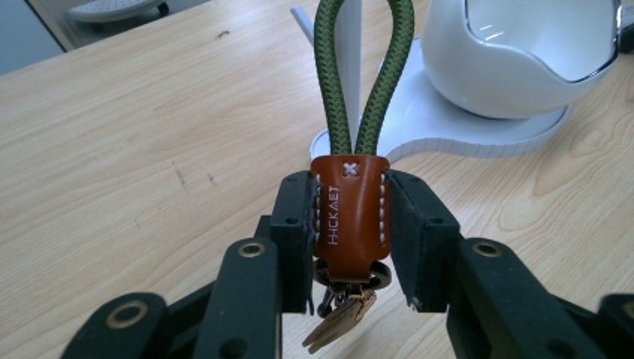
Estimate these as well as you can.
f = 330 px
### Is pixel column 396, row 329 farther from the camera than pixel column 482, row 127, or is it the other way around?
pixel column 482, row 127

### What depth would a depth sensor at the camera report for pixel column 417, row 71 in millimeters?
308 mm

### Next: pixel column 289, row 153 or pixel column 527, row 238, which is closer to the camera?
pixel column 527, row 238

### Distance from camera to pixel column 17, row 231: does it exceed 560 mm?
no

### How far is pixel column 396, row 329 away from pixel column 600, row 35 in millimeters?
253 mm

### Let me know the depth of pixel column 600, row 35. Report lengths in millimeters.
234 mm

